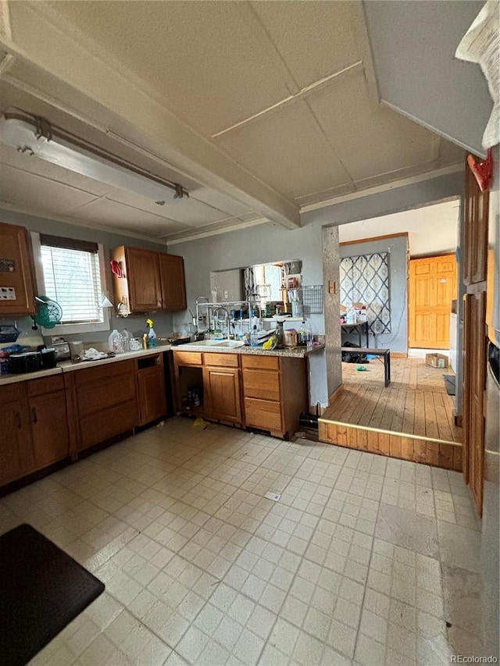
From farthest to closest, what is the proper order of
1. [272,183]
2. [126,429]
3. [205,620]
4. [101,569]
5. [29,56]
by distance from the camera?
[126,429] > [272,183] > [101,569] > [205,620] > [29,56]

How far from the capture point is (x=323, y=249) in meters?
2.87

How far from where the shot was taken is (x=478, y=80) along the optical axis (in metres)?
0.91

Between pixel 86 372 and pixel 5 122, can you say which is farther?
pixel 86 372

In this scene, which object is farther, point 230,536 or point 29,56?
point 230,536

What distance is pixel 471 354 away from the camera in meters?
1.61

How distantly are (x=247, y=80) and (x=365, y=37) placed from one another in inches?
19.7

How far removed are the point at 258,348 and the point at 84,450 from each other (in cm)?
190

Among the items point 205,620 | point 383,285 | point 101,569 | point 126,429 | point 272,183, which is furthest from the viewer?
point 383,285

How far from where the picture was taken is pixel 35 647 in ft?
3.65

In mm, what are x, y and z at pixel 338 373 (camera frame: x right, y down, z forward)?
(1107, 507, 3412)

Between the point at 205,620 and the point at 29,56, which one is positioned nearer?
the point at 29,56

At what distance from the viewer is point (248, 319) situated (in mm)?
3463

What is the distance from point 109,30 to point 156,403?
2962 mm

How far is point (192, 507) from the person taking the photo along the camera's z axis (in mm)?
1837

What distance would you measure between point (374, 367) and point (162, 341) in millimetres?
3384

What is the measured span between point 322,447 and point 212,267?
2505 millimetres

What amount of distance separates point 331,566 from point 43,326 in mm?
3069

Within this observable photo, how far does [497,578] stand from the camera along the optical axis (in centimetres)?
60

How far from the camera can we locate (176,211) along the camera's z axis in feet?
9.53

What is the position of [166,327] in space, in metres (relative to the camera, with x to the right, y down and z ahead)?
(-1.23, -0.08, 4.00)

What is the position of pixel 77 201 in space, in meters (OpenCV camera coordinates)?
(-1.58, -1.21, 2.51)

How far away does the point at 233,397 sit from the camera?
291 cm
